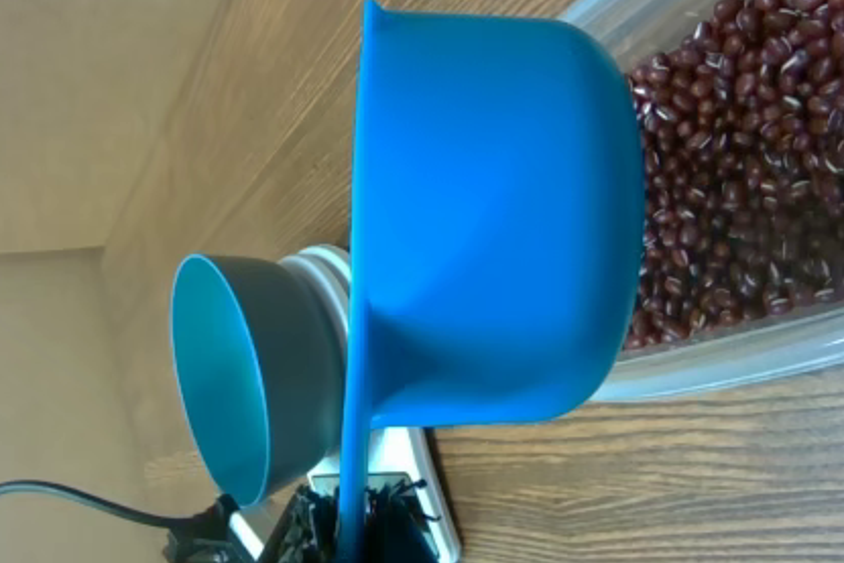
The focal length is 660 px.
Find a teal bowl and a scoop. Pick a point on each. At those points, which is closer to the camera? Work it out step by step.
Teal bowl: pixel (257, 344), depth ≈ 35.8 cm
Scoop: pixel (497, 232), depth ≈ 9.2 cm
Depths: 9.2 < 35.8
Closer to the camera: scoop
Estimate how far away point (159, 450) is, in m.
0.980
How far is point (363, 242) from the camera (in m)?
0.091
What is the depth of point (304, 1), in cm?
46.9
